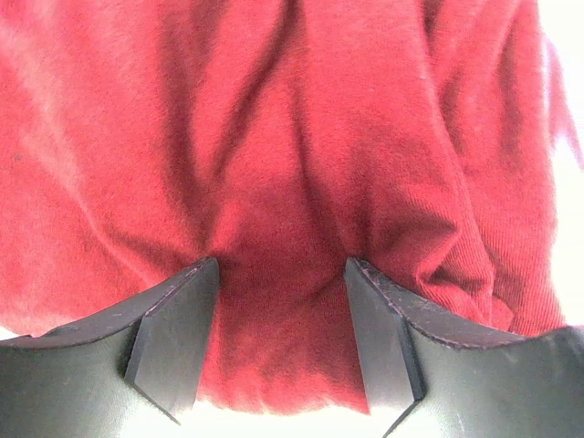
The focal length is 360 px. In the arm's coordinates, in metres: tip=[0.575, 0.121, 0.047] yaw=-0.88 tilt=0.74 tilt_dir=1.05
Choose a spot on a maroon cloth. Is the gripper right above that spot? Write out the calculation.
Maroon cloth: pixel (280, 139)
Going straight down, the gripper lands at: (280, 263)
Gap right in the image ≈ 0.002 m
Gap up in the image ≈ 0.051 m
Image right, in the arm's axes = (cos(yaw), sin(yaw)) = (cos(-0.88), sin(-0.88)) = (0.637, -0.771)
Image up, in the arm's axes = (-sin(yaw), cos(yaw)) = (0.771, 0.637)
Move = gap right × image right + gap up × image up = 0.002 × (0.637, -0.771) + 0.051 × (0.771, 0.637) = (0.041, 0.031) m
New position = tip + move = (0.575, 0.121) + (0.041, 0.031) = (0.616, 0.152) m
Distance to move = √(0.041² + 0.031²) = 0.051 m
Lined up (within 0.02 m)? 0.051 ≥ 0.02, so no
